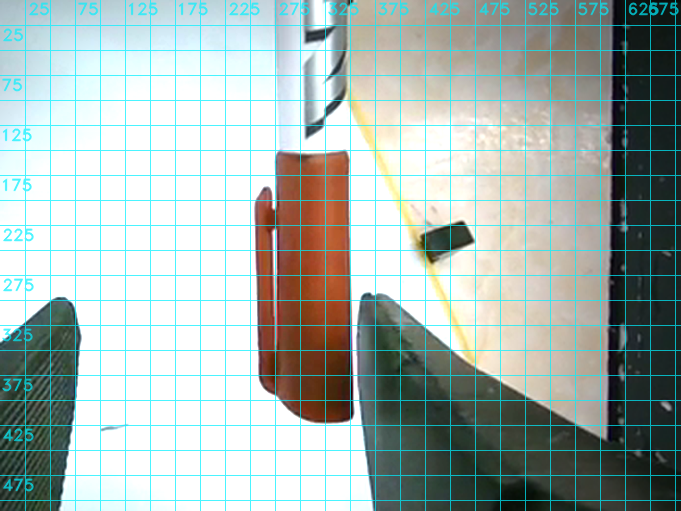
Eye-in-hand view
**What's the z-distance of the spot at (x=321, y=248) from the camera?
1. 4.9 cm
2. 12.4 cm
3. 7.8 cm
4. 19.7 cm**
2

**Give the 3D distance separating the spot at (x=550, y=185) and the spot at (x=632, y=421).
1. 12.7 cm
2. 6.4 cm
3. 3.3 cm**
1

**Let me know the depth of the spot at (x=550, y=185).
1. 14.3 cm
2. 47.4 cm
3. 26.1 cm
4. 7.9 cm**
2

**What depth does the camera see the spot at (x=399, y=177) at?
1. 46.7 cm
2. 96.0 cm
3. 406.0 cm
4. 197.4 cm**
1

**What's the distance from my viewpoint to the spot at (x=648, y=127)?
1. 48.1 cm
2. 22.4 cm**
1

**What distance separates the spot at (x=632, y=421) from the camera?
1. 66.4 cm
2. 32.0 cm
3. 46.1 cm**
3

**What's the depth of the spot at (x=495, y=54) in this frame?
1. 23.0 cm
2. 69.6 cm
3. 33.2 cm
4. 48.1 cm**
4

